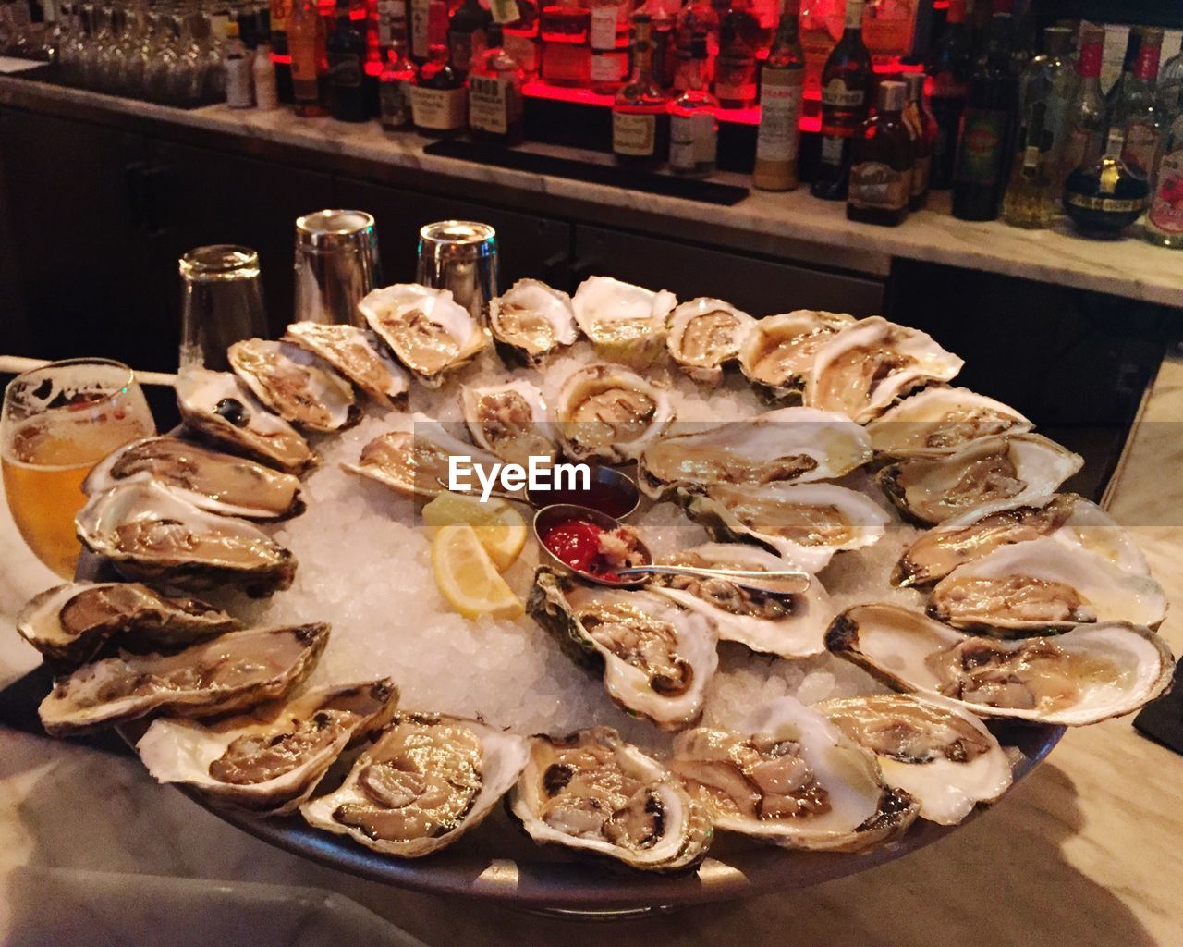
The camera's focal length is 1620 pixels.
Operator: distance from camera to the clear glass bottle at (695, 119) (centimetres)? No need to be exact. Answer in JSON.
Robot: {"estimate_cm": 263}
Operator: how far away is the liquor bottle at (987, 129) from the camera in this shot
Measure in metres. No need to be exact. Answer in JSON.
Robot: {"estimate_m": 2.42}
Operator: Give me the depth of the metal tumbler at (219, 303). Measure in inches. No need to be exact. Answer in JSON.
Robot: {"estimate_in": 70}
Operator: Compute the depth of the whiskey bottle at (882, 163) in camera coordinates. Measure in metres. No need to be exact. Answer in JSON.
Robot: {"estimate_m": 2.43}
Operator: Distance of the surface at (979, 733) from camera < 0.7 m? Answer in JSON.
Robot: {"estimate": false}
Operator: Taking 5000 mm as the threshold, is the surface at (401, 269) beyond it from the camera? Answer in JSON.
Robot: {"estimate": false}
